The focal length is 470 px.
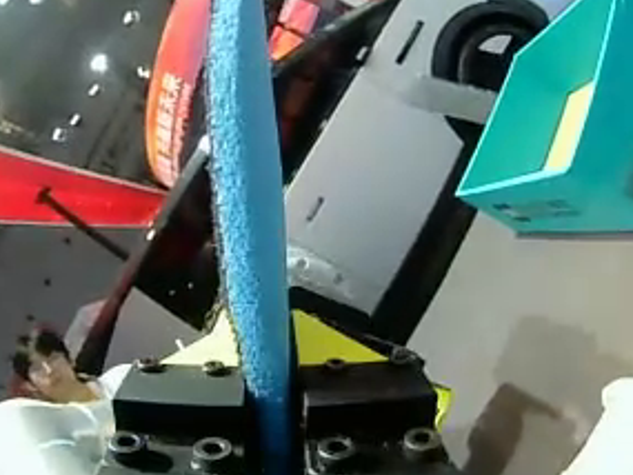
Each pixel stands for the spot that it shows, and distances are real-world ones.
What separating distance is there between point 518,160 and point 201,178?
2.252m

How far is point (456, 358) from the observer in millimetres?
785

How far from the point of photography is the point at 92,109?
259.17 inches

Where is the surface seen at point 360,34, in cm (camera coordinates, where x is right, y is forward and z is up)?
(29.6, 273.1, 125.0)

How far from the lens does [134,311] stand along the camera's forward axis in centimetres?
283.4

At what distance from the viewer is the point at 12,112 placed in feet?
17.727

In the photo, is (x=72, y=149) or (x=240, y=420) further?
(x=72, y=149)

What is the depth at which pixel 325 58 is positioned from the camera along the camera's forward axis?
2.742 metres

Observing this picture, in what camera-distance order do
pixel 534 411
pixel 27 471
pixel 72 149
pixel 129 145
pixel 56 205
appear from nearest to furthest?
pixel 27 471 < pixel 534 411 < pixel 56 205 < pixel 72 149 < pixel 129 145

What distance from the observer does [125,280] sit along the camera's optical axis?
2876 mm

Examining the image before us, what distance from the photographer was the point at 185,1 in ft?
20.647

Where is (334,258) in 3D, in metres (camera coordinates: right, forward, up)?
(0.104, 2.752, -0.124)

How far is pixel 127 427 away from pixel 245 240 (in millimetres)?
45

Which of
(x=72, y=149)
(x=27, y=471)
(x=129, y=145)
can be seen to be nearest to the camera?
(x=27, y=471)

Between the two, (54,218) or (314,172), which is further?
(54,218)

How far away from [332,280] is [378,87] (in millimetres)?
1178

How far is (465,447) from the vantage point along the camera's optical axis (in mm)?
589

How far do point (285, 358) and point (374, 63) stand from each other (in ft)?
9.347

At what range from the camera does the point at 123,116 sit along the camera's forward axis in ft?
23.035

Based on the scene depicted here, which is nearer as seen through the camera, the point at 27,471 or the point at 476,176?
the point at 27,471

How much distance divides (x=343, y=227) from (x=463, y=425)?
2139 mm

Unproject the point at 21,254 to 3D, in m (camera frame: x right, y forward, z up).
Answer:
(-4.426, 6.161, -0.434)

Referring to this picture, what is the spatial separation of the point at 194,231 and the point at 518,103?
2370 millimetres
